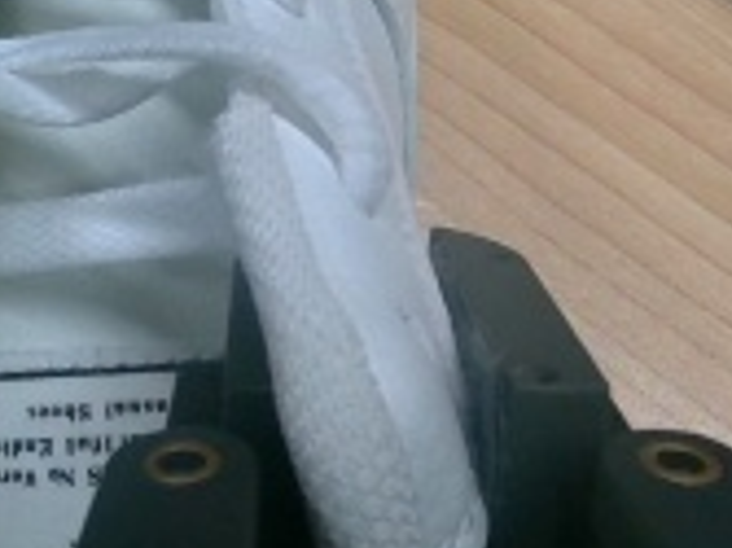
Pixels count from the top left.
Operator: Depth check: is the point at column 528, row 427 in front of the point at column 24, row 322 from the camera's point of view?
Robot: yes
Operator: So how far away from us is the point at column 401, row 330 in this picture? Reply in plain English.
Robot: About 82 millimetres.
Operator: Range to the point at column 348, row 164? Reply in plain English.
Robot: Looks like 85 millimetres.
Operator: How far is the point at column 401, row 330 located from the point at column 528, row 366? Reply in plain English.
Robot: About 11 millimetres apart.
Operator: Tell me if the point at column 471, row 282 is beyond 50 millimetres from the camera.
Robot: yes
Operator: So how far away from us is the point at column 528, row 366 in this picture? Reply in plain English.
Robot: Estimated at 80 millimetres.
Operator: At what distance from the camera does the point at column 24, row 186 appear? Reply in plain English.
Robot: About 102 millimetres from the camera.
